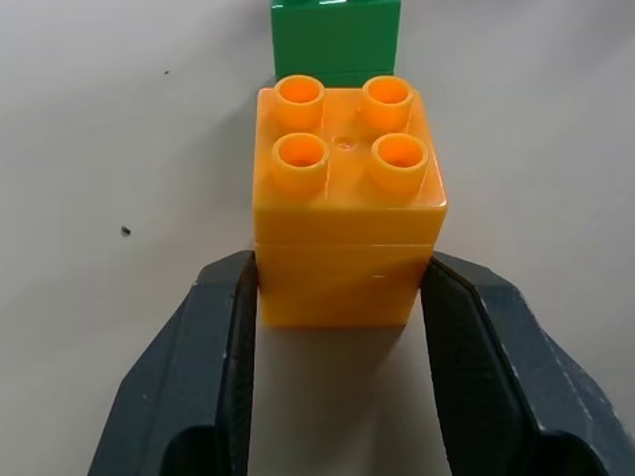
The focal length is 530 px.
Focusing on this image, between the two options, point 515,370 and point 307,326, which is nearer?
point 515,370

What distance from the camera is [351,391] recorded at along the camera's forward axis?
0.101 metres

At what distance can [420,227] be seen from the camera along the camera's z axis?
0.291 ft

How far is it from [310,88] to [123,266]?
0.062 m

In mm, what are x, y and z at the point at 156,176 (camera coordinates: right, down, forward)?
(-45, -17, 147)

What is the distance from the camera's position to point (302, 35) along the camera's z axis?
0.145 metres

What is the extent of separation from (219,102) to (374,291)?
3.66 inches

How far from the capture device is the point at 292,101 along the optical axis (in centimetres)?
10.3

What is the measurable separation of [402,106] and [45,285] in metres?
0.092

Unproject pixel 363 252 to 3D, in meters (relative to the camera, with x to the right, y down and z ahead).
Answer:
(0.008, 0.002, 0.095)

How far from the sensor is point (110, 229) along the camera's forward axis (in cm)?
13.4

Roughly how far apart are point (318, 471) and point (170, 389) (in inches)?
1.69

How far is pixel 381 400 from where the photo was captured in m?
0.100

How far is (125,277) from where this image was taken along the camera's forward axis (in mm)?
123

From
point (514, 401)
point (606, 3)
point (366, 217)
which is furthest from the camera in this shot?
point (606, 3)

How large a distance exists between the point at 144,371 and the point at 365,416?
0.158 ft

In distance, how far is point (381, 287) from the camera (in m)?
0.104

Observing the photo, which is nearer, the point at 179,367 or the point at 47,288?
the point at 179,367

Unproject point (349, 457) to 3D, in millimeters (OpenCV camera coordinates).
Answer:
(6, 40, 95)

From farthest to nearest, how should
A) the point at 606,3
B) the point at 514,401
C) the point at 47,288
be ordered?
1. the point at 606,3
2. the point at 47,288
3. the point at 514,401

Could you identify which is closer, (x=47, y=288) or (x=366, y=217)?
(x=366, y=217)

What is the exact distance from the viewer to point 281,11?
0.451 ft
